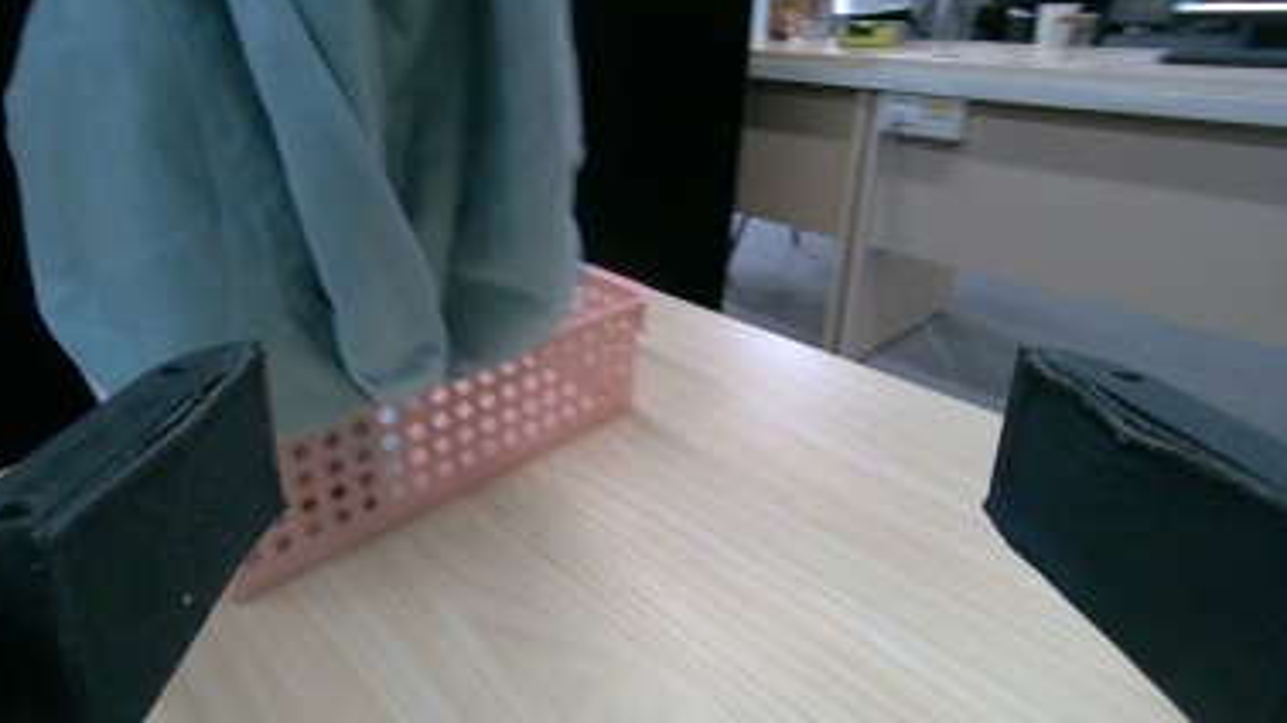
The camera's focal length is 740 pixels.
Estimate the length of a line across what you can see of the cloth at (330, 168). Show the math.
True size ≈ 17.5 cm
Edge pixels: (18, 168), (575, 168)
Size in the image = 575 - 18 = 557 px
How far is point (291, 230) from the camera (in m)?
0.234
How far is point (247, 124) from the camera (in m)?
0.214
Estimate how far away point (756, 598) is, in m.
0.343
